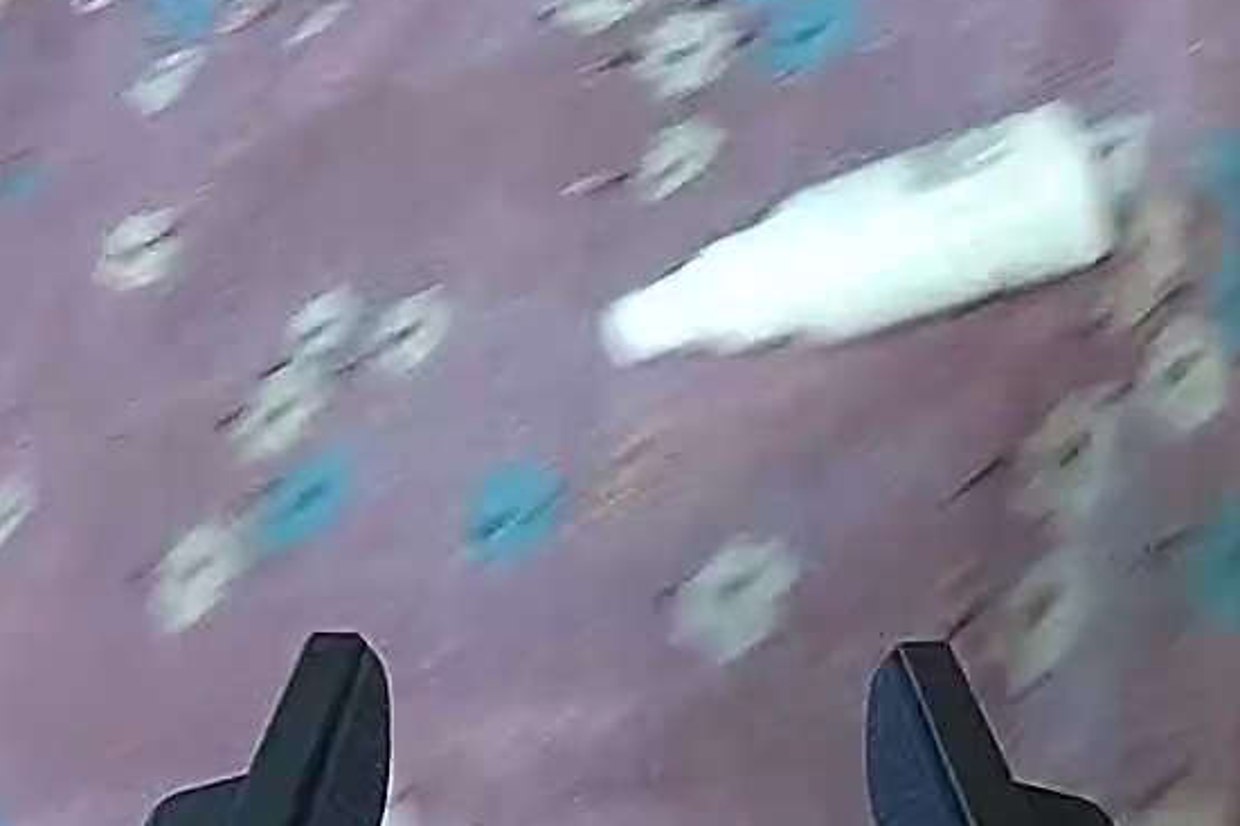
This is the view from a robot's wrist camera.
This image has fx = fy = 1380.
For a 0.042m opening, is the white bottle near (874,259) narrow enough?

Yes

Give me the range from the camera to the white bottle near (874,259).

Its depth is about 0.248m.

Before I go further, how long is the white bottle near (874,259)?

About 0.119m.

